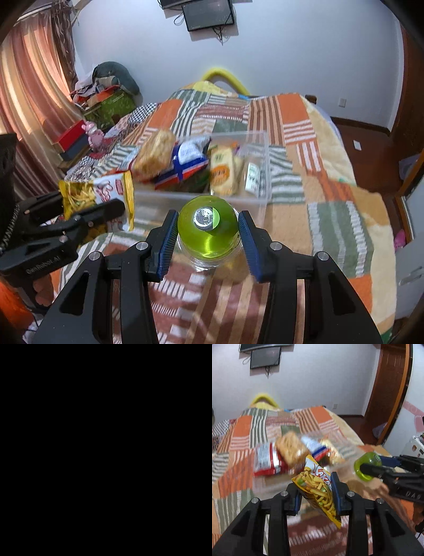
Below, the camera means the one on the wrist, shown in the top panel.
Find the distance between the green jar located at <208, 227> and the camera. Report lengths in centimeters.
Looking through the camera, the green jar located at <208, 227> is about 9.6 centimeters away.
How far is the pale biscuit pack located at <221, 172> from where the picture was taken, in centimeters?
Along the camera's viewing axis, the pale biscuit pack located at <221, 172> is 21.7 centimeters out.
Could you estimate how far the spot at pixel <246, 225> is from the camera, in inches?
The estimated depth of the spot at pixel <246, 225> from the camera is 3.9 inches.
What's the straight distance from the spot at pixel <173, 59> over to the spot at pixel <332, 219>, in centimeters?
The distance from the spot at pixel <173, 59> to the spot at pixel <332, 219> is 164.2 centimeters.
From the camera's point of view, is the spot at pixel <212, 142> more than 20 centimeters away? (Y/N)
Y
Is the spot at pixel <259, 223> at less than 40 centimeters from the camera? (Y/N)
Y
